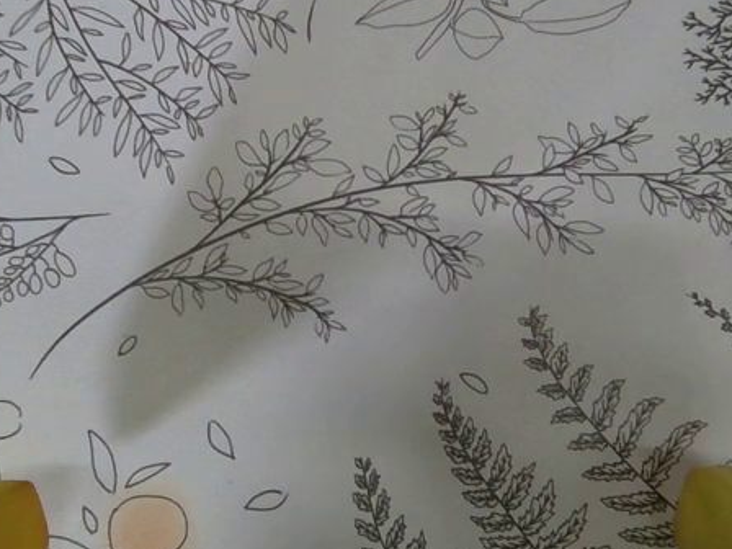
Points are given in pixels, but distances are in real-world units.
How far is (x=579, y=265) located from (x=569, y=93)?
3.1 cm

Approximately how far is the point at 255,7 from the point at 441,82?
0.04 m

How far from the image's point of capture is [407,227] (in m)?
0.11

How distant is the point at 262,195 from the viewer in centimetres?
11.0

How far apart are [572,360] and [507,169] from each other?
0.04 meters

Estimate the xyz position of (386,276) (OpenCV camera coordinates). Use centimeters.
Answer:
(0.3, 0.0, 10.9)

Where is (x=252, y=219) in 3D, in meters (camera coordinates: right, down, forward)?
(-0.020, -0.009, 0.110)

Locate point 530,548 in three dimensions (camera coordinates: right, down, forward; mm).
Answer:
(26, 44, 103)

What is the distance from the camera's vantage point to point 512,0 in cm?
11.8

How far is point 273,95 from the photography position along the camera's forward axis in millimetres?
113

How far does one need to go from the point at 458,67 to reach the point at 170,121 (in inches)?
2.07

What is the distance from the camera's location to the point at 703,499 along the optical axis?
0.290ft

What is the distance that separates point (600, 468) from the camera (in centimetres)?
10.5

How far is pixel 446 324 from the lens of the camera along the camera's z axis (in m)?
0.11

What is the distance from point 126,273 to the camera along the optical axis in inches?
4.23

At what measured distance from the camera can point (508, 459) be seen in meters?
0.10

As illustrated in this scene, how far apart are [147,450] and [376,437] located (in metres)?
0.04

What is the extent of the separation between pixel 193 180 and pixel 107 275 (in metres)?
0.02
